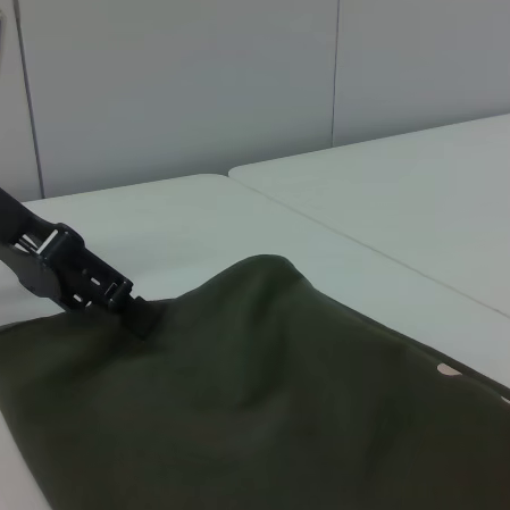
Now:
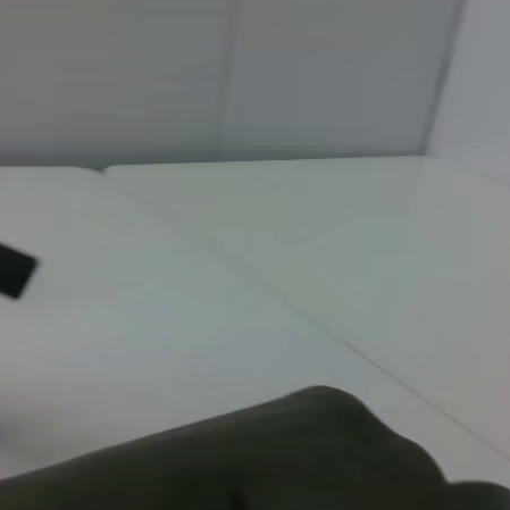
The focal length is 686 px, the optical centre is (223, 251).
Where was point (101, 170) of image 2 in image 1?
[226, 174]
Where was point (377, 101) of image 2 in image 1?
[491, 58]
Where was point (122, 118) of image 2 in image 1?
[236, 121]
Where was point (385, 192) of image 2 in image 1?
out of view
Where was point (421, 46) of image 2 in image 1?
out of view
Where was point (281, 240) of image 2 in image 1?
[411, 215]
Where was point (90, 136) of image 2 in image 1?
[208, 144]
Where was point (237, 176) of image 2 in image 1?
[356, 159]
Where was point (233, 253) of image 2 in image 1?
[365, 235]
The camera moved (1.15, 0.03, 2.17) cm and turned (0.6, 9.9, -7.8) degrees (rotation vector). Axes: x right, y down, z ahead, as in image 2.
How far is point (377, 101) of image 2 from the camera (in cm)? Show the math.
Match in image 1: (491, 58)
Lens distortion: small
Without the rotation = (491, 58) rotated by (-0.6, -9.9, 7.8) degrees = (383, 104)
Parallax in x = 383 - 377 = 6 px, too small to triangulate
Depth by eye: about 105.2 cm
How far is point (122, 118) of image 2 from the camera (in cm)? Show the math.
Match in image 1: (236, 121)
Lens distortion: small
Without the rotation = (236, 121) rotated by (-0.6, -9.9, 7.8) degrees = (134, 122)
Parallax in x = 134 - 122 = 12 px
Pixels from centre = 134 - 223 = -89 px
Depth = (focal length * move right - pixels from centre * move ahead) / parallax = (686 * 1.15 - (-89) * 2.17) / 12 = (788.9 - (-193.13)) / 12 = 982.03 / 12 = 81.8 cm
